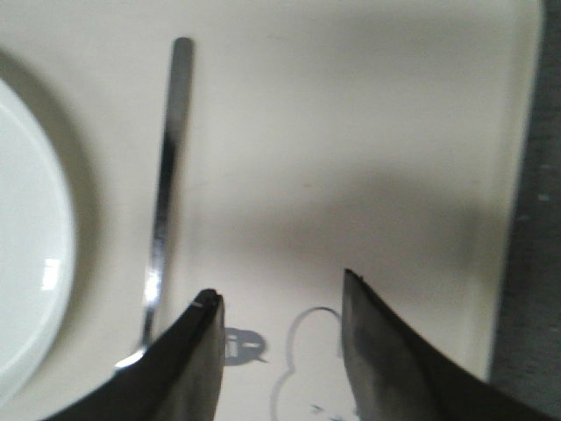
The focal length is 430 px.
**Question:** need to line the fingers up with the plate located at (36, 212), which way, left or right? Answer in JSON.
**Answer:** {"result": "left"}

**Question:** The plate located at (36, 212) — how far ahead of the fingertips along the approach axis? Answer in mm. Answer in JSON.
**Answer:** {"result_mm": 78}

